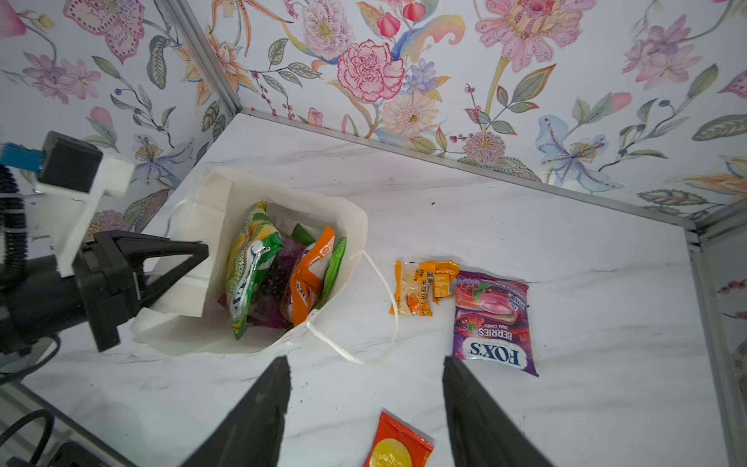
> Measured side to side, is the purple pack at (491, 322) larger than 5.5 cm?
yes
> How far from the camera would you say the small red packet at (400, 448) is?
~38.5 cm
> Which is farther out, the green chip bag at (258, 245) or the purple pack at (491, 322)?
the purple pack
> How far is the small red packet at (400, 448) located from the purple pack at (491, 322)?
~22.9 cm
